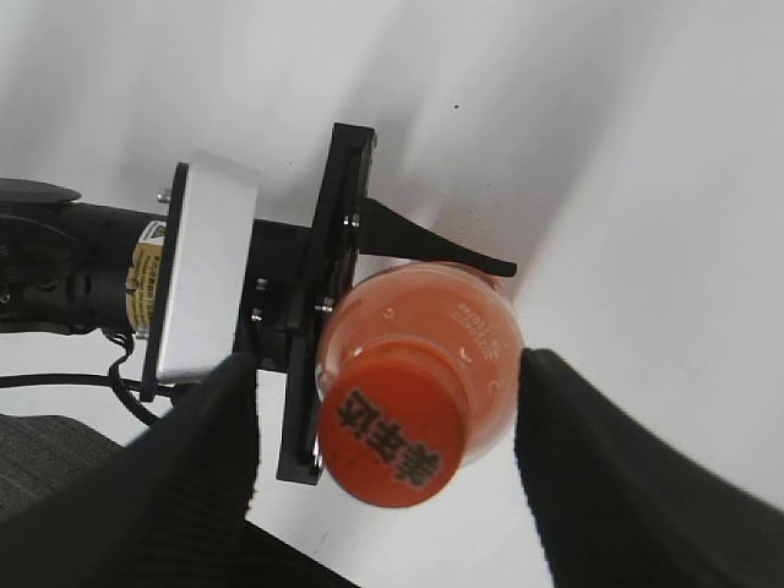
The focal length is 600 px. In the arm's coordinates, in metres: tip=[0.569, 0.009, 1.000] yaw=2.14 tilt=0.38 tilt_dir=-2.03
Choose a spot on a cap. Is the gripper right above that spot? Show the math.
Cap: at (395, 447)
Going straight down, the gripper lands at: (389, 397)
Offset right in the picture ~ 0.002 m
Offset up in the picture ~ -0.007 m
Picture right, in the arm's axes = (cos(yaw), sin(yaw)) = (cos(2.14), sin(2.14)) = (-0.539, 0.842)
Picture up, in the arm's axes = (-sin(yaw), cos(yaw)) = (-0.842, -0.539)
Move = offset right * picture right + offset up * picture up = 0.002 * (-0.539, 0.842) + (-0.007) * (-0.842, -0.539) = (0.005, 0.005) m
New position = tip + move = (0.569, 0.009) + (0.005, 0.005) = (0.574, 0.014) m
Length of the move = sqrt(0.005**2 + 0.005**2) = 0.007 m
Lined up (within 0.02 m)? 0.007 < 0.02, so yes
